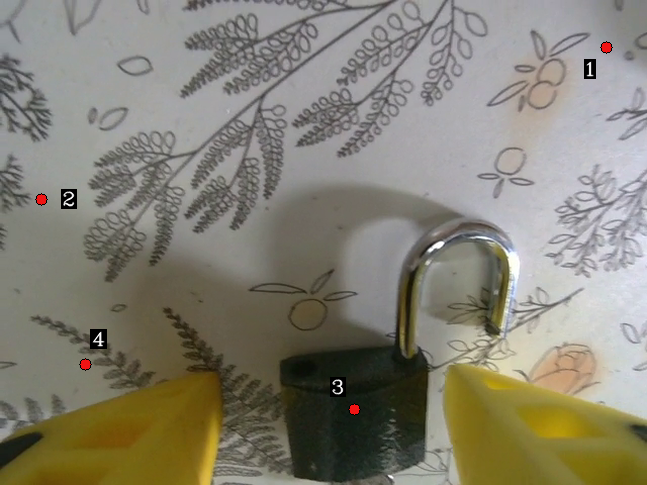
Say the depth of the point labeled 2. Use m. around 0.075 m
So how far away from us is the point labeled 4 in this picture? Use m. around 0.089 m
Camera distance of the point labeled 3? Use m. around 0.081 m
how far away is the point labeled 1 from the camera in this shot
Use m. around 0.070 m
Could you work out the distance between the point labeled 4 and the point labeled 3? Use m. around 0.062 m
